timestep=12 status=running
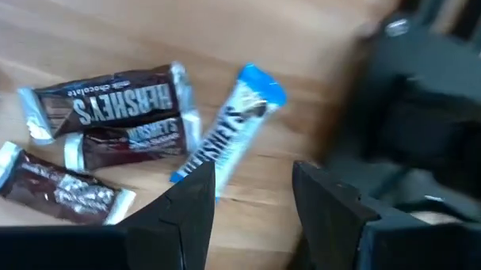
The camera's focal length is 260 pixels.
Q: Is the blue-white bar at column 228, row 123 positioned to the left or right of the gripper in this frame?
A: left
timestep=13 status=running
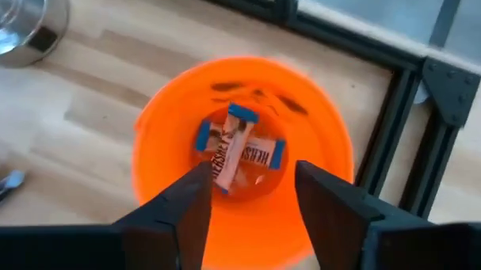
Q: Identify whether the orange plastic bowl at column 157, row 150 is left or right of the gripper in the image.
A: left
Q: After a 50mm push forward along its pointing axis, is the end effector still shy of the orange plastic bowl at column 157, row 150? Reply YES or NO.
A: YES
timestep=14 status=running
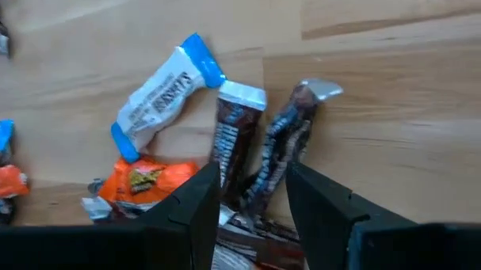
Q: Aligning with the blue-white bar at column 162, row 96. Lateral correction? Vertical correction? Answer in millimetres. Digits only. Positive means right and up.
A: [-56, +17]
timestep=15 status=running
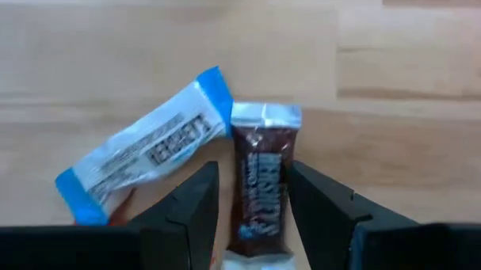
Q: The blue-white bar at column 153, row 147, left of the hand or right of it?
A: left
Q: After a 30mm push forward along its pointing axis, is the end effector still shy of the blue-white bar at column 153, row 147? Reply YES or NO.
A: NO
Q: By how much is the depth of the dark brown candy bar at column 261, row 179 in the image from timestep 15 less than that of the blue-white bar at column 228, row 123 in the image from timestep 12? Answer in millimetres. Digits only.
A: 64
